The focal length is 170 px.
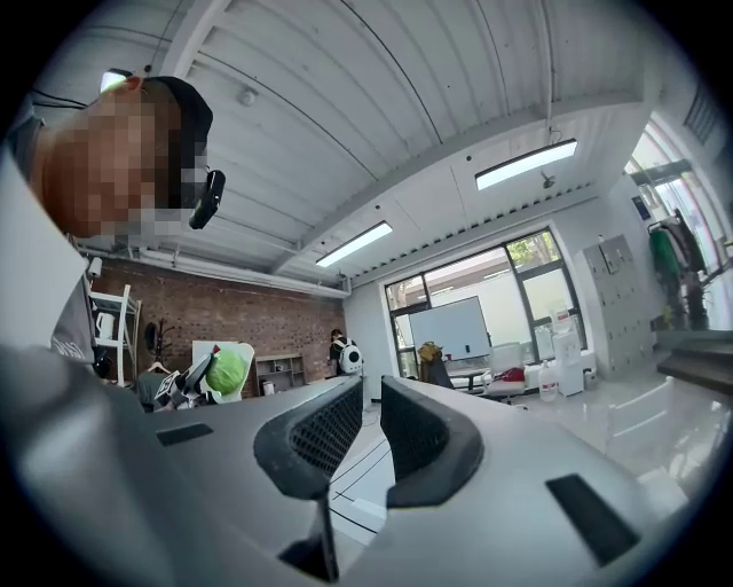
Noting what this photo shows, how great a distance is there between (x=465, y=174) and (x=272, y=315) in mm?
3482

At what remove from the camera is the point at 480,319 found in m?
2.224

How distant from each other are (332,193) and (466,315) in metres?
2.406

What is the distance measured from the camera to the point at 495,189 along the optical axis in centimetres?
178.7

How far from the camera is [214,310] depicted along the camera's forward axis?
202.2 cm

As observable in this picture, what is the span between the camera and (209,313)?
194.0 cm

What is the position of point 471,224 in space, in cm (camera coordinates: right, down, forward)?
(171.0, -115.7, 253.6)

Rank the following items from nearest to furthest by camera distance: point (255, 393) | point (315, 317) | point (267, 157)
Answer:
point (267, 157) → point (255, 393) → point (315, 317)

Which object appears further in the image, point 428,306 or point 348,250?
point 428,306

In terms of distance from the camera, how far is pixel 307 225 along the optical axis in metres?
2.085

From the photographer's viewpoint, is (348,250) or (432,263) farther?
(432,263)

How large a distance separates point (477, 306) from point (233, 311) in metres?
3.662

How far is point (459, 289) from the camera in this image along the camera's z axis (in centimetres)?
303.5

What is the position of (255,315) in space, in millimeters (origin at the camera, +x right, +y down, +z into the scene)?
(-1857, 372, 2530)

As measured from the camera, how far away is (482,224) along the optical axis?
8.325 ft

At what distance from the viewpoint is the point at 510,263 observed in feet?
8.178

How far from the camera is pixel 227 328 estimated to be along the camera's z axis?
2.106 m

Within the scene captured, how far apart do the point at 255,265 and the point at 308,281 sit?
4.137 feet

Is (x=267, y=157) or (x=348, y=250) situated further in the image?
(x=348, y=250)

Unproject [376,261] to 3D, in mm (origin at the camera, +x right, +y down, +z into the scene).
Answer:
(144, -630, 3439)

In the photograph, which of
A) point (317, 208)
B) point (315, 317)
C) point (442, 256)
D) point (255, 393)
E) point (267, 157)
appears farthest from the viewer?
point (315, 317)

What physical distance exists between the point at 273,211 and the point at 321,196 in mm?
598

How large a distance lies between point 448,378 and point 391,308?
216.2 centimetres
